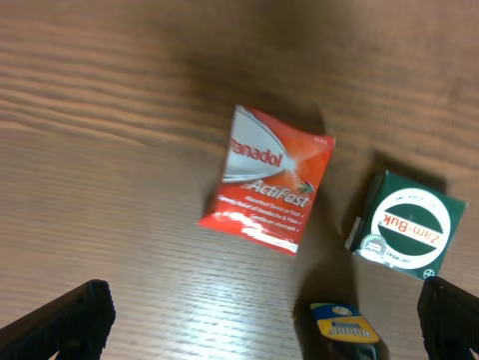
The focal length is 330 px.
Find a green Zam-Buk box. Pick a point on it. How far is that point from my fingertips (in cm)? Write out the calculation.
Where the fingertips would meet: pixel (254, 295), depth ≈ 9.5 cm
Green Zam-Buk box: pixel (405, 226), depth ≈ 22.5 cm
Forward = object depth − fingertip depth = 22.5 − 9.5 = 13.0 cm
Right of the fingertips ≈ 10.4 cm
Down from the fingertips ≈ -0.2 cm
Total distance = √(forward² + right² + down²) = √(13.0² + 10.4² + (-0.2)²) = 16.6 cm
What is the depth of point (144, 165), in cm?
24.6
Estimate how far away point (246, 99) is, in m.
0.248
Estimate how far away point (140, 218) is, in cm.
24.6
